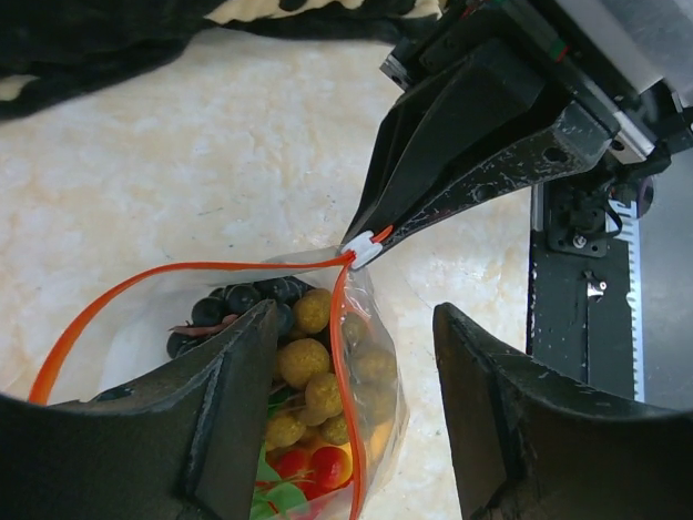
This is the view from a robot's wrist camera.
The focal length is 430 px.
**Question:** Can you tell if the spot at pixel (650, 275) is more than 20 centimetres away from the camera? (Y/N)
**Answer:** Y

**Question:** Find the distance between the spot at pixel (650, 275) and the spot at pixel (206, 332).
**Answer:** 48 centimetres

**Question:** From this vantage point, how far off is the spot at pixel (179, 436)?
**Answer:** 7 centimetres

